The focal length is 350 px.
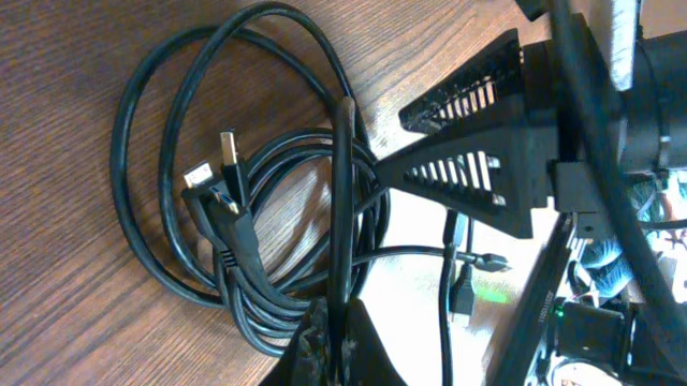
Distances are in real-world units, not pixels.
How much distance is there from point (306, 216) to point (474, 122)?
0.10 metres

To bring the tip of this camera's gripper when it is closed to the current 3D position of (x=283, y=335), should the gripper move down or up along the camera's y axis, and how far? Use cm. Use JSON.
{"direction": "down", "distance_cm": 4.0}

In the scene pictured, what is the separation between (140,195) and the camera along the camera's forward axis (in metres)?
0.14

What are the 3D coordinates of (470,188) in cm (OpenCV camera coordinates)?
(6.1, -0.3, 16.6)

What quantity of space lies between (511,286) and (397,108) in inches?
10.42

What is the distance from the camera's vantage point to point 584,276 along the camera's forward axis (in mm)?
462

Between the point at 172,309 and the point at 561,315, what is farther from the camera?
the point at 561,315

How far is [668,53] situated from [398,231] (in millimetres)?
171

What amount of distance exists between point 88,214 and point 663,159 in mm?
227

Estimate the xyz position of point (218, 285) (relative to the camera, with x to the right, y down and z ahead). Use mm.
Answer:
(-56, 41, 156)

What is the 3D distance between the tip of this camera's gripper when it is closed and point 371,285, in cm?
14.9

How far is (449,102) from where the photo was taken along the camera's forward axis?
0.21 meters

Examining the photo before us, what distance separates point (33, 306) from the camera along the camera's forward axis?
0.12 m

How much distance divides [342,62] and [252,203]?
0.349ft

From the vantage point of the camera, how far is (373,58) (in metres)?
0.23

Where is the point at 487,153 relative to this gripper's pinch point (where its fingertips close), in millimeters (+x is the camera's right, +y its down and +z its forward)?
(60, -50, 48)

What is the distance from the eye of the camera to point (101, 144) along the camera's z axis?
13.6 centimetres

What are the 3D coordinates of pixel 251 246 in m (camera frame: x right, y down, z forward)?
(-0.040, 0.022, 0.149)

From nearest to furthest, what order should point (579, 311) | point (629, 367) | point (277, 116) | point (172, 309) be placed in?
point (172, 309) < point (277, 116) < point (629, 367) < point (579, 311)

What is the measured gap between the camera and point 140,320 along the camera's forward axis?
0.15 metres

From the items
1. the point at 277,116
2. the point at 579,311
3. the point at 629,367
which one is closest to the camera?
the point at 277,116

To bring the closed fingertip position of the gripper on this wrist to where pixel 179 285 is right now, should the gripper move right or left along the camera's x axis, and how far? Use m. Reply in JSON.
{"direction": "left", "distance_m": 0.070}

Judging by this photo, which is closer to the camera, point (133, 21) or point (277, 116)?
point (133, 21)

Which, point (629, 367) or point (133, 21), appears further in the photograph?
point (629, 367)

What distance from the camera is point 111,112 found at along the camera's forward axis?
0.452 ft

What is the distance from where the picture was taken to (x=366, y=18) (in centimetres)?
22.9

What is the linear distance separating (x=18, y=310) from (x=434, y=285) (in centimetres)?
25.6
